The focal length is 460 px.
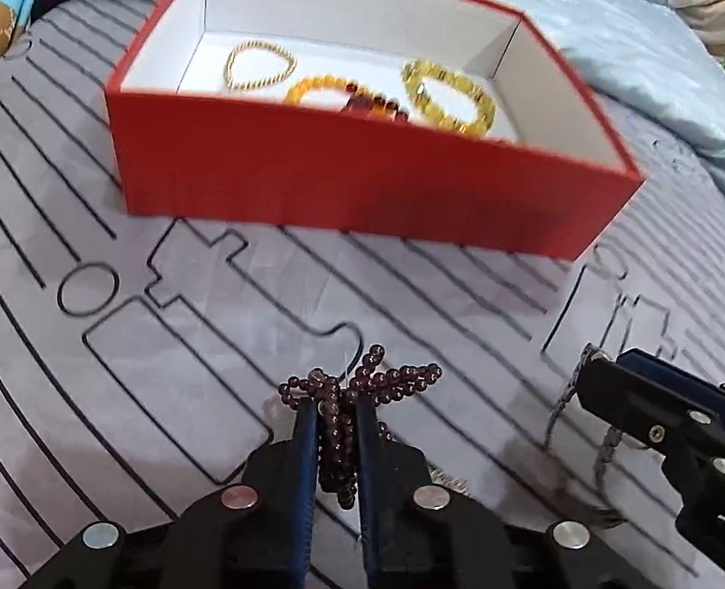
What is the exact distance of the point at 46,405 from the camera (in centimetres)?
12.9

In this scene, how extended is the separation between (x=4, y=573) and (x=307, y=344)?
5.67 inches

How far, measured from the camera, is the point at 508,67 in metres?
0.299

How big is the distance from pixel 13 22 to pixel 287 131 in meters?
0.311

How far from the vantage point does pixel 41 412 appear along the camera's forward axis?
0.127m

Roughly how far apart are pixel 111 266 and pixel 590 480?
221 mm

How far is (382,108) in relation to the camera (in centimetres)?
24.8

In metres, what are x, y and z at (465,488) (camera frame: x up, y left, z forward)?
(-0.071, -0.039, 0.154)

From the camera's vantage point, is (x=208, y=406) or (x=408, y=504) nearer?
(x=408, y=504)

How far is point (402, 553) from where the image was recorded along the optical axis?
6.9 centimetres

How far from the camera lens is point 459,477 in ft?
0.515

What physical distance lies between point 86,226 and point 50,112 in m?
0.096

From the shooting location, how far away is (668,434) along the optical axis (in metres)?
0.104

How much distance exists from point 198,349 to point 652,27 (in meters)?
0.931

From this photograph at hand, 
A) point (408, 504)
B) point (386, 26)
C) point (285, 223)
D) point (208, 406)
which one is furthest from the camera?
point (386, 26)

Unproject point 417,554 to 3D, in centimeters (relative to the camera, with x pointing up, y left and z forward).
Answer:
(-4.5, -1.0, 6.9)

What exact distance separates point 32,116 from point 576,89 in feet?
1.030

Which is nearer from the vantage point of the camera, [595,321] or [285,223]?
[285,223]

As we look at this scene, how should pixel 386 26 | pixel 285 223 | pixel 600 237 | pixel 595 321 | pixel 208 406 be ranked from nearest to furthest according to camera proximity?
pixel 208 406
pixel 285 223
pixel 595 321
pixel 600 237
pixel 386 26

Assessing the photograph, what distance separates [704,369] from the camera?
21.8 centimetres

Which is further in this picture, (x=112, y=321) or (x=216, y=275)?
(x=216, y=275)

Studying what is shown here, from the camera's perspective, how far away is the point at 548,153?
162 millimetres

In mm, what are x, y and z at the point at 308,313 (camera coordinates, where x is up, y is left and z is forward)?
(-7, 21, 176)
